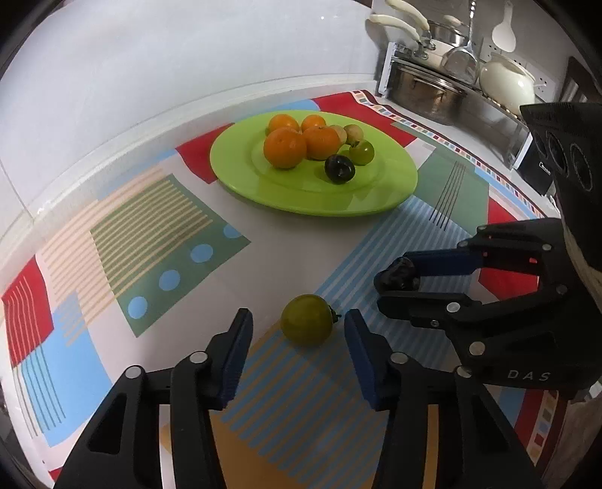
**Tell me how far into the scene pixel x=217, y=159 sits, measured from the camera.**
~19.4 cm.

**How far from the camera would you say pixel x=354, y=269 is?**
~15.6 cm.

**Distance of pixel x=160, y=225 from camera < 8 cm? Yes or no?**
No.

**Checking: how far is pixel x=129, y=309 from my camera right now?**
~12.5 cm.

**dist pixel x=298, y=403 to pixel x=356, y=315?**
~5.7 cm.

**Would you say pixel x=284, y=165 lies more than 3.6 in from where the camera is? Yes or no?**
Yes.

